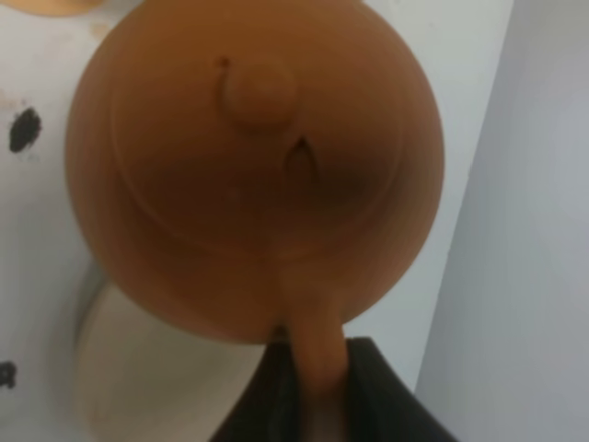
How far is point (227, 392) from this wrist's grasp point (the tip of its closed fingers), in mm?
154

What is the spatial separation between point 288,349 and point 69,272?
11.8 cm

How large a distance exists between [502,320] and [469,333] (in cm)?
3.1

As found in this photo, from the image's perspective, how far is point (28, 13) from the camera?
16.6 centimetres

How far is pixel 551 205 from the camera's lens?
42.9 centimetres

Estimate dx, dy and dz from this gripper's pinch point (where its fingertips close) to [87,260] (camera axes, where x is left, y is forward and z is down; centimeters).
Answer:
(7.7, 8.1, -1.7)

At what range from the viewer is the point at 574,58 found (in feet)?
1.37

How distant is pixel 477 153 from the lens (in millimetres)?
466

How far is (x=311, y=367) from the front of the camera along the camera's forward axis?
0.10 metres

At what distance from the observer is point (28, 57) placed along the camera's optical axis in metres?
0.17

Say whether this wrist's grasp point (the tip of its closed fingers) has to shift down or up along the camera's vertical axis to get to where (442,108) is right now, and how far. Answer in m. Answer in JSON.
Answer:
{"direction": "up", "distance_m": 0.107}

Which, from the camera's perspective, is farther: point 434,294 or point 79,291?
point 434,294

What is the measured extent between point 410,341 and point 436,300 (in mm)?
68

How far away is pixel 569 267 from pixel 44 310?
368 mm

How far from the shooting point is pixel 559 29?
0.42m

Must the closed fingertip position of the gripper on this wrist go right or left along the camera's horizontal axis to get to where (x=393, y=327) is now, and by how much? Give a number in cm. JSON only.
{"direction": "right", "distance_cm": 6.7}

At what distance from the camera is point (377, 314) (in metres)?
0.38

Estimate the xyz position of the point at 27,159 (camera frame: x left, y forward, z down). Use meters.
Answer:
(0.084, 0.176, -0.020)

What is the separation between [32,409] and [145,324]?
0.05m

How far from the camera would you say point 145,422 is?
0.770 feet

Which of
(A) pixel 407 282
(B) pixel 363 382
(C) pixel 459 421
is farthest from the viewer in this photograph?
(C) pixel 459 421

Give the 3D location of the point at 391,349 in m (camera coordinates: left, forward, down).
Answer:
(-0.069, 0.411, 0.092)

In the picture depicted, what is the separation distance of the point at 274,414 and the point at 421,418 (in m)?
0.02

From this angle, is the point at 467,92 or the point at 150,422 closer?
the point at 150,422

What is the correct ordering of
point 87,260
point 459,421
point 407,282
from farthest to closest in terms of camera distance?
point 459,421 → point 407,282 → point 87,260

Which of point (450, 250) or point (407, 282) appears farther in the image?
point (450, 250)

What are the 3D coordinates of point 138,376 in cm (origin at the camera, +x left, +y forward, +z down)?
(6.4, 22.8, 6.2)
